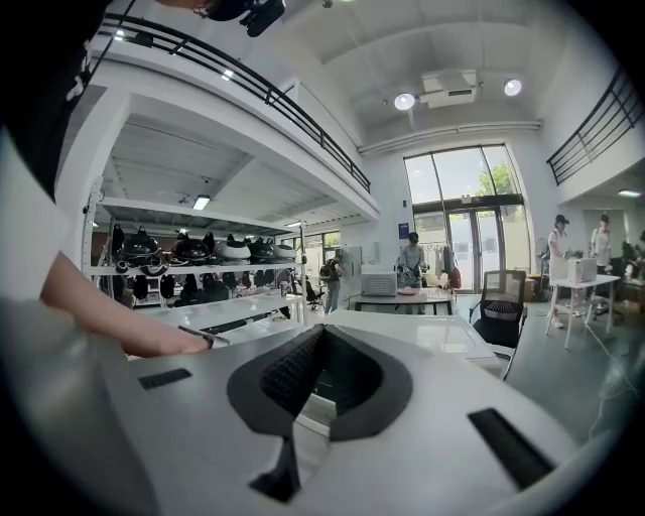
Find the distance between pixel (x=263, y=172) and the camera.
Roughly 233.2 centimeters

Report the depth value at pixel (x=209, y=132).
Roughly 101.7 centimeters

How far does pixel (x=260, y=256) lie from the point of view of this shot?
Roughly 148.9 centimeters

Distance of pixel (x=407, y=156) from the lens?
Roughly 431.7 centimeters

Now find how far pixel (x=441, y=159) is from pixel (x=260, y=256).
Roughly 570.2 centimeters

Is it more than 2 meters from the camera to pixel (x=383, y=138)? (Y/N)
Y

